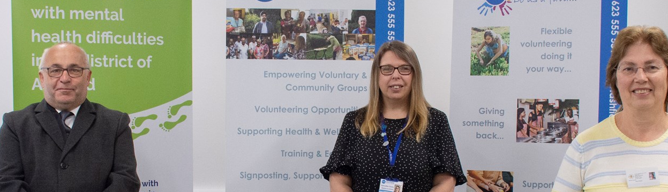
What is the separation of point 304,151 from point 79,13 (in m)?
1.21

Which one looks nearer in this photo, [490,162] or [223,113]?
[490,162]

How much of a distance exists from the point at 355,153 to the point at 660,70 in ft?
3.29

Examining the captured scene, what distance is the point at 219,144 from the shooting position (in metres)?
3.78

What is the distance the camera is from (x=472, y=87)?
302 cm

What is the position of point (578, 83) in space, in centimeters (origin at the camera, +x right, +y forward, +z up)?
(112, 299, 6)

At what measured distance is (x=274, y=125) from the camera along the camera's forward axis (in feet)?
9.30

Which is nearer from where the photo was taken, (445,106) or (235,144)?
(235,144)

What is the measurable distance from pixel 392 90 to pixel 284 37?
2.38 feet

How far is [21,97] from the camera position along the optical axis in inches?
100

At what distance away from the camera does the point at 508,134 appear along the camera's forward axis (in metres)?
3.00

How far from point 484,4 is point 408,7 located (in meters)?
0.99

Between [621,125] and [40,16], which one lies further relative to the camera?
[40,16]

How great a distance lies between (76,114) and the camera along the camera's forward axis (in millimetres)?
2164

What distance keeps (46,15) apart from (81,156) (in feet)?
2.81

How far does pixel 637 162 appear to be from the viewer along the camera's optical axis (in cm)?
172

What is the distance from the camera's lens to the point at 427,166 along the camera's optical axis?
2257 millimetres

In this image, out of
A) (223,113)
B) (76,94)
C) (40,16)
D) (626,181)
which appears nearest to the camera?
(626,181)

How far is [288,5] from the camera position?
9.34 ft

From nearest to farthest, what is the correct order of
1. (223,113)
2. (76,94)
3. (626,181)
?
(626,181), (76,94), (223,113)

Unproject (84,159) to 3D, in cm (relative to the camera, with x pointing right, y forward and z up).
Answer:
(-91, 210, -23)

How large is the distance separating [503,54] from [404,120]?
88cm

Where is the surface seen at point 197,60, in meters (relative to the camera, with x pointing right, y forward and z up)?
(-0.87, 3.79, 0.23)
